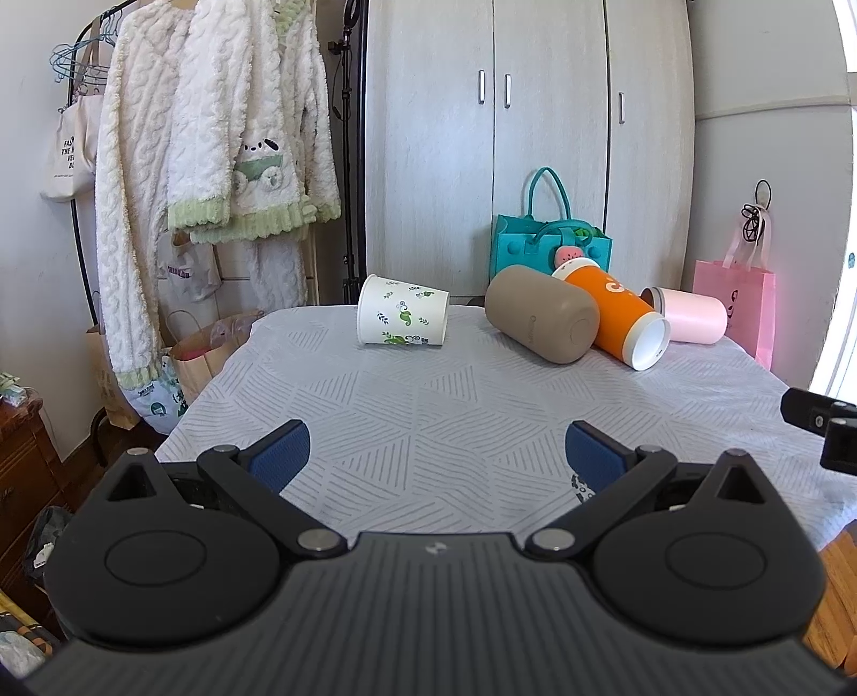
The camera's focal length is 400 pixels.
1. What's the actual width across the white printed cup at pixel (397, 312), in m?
approx. 0.059 meters
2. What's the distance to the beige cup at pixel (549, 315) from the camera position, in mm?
approx. 341 millimeters
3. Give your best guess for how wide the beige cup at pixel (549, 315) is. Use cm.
approx. 7.1 centimeters
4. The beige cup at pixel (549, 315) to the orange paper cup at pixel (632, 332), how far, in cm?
approx. 8.4 centimeters
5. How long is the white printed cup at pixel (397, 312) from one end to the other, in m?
approx. 0.082 meters
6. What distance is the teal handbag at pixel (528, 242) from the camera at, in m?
approx. 0.878 meters
